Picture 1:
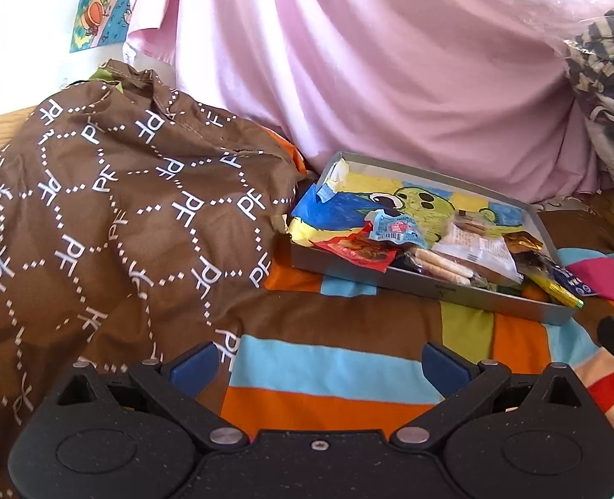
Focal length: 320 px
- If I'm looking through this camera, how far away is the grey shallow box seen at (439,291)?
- 30.9 centimeters, roughly.
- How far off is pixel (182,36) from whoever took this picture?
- Approximately 41.7 centimeters.
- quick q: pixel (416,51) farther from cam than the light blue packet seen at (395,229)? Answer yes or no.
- yes
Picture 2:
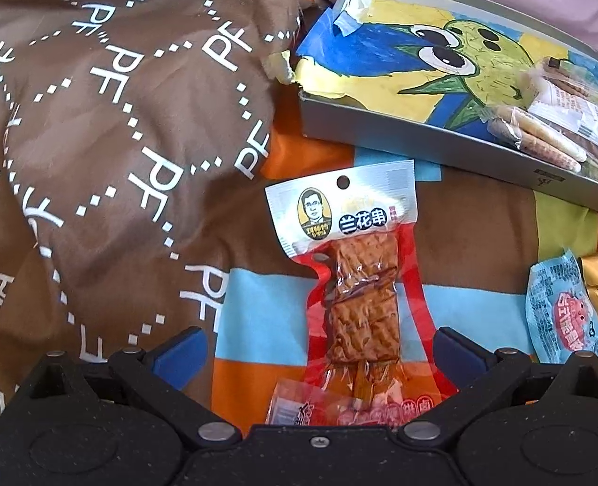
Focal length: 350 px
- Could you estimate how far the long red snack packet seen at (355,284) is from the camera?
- Close to 17.4 centimeters.
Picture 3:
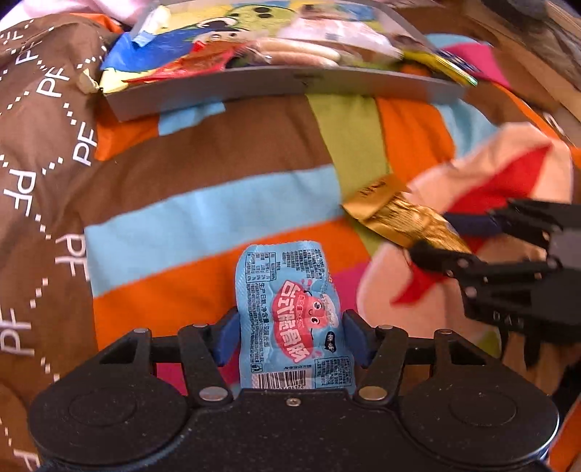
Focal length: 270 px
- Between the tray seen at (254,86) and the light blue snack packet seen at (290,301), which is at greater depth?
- the tray
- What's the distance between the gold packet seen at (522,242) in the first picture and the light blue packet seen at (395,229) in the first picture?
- About 17.2 centimeters.
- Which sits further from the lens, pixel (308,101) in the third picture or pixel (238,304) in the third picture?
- Farther: pixel (308,101) in the third picture
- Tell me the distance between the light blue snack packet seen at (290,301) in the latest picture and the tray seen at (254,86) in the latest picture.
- ~16.7 centimeters
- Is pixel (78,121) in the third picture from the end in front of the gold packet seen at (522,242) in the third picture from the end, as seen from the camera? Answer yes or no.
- yes
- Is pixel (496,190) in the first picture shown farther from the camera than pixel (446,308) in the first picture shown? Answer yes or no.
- yes
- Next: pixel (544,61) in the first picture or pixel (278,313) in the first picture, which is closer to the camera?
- Pixel (278,313) in the first picture is closest.
